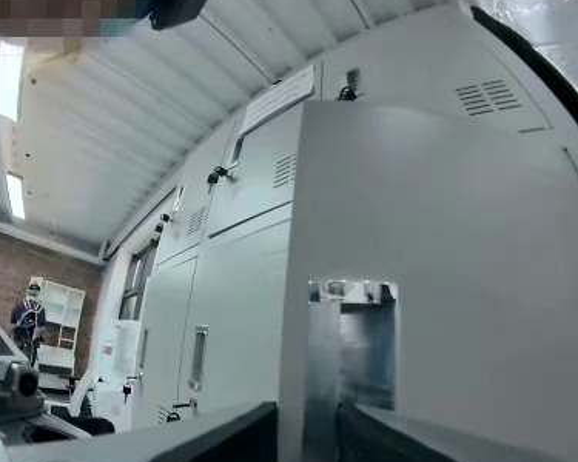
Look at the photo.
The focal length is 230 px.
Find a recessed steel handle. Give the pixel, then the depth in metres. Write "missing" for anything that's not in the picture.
(x=353, y=356), 0.10 m
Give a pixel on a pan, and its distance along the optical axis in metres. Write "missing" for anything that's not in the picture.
missing
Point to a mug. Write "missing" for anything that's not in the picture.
missing
